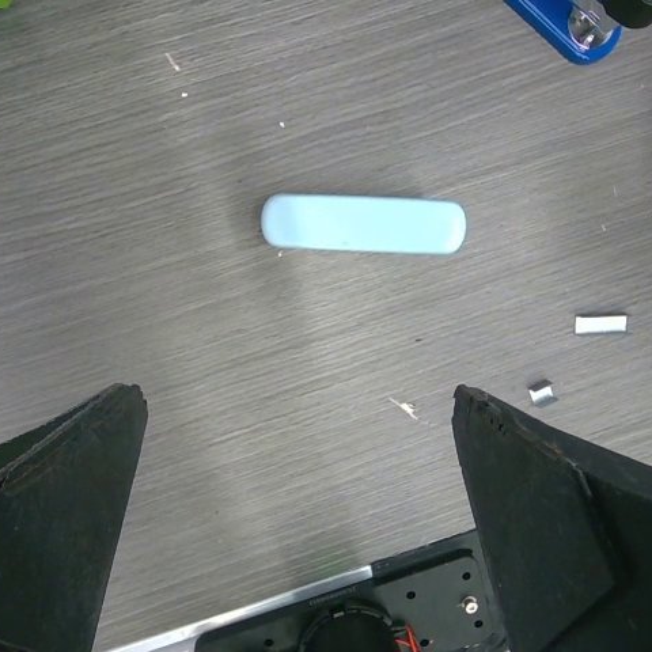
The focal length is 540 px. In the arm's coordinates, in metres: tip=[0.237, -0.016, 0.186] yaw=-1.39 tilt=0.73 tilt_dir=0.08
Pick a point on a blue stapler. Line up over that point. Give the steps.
Blue stapler: pixel (583, 27)
Spot straight below the gripper: (272, 314)
Offset right in the image ≈ 0.178 m
Offset up in the image ≈ 0.164 m
Image right, in the arm's axes = (cos(yaw), sin(yaw)) = (cos(-1.39), sin(-1.39)) = (0.180, -0.984)
Image up, in the arm's axes = (-sin(yaw), cos(yaw)) = (0.984, 0.180)
Move = offset right × image right + offset up × image up = 0.178 × (0.180, -0.984) + 0.164 × (0.984, 0.180) = (0.193, -0.146) m
Goal = tip + move = (0.237, -0.016) + (0.193, -0.146) = (0.430, -0.162) m
Distance to move = √(0.193² + (-0.146)²) = 0.242 m
Already lined up (within 0.02 m)? 0.242 ≥ 0.02, so no
